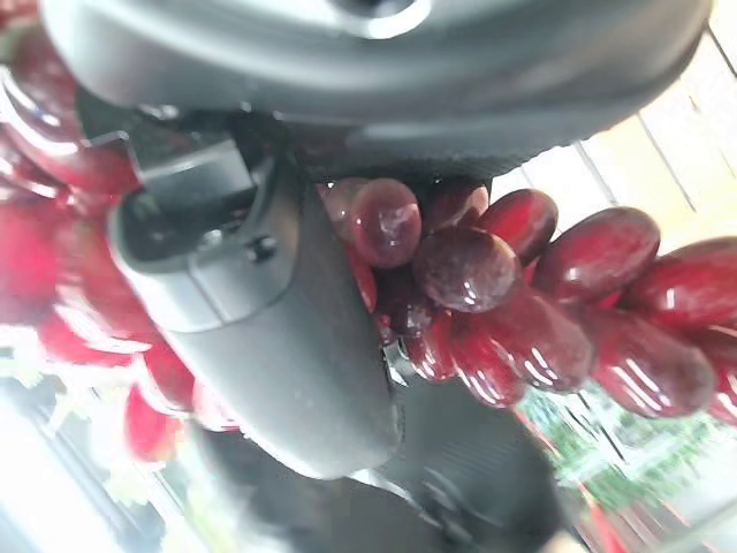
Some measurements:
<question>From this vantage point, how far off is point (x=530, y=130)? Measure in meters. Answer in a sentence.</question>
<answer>The z-distance from the camera to point (x=530, y=130) is 0.061 m.</answer>
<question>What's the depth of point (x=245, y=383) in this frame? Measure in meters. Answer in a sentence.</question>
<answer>Along the camera's viewing axis, point (x=245, y=383) is 0.063 m out.</answer>
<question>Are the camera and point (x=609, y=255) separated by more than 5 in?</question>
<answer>nope</answer>
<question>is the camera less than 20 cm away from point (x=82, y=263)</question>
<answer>yep</answer>
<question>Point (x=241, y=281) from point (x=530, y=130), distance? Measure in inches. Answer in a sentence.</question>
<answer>The straight-line distance between point (x=241, y=281) and point (x=530, y=130) is 2.2 in.</answer>
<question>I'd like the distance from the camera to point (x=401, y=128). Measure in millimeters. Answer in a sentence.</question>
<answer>From the viewpoint of this photo, point (x=401, y=128) is 60 mm away.</answer>
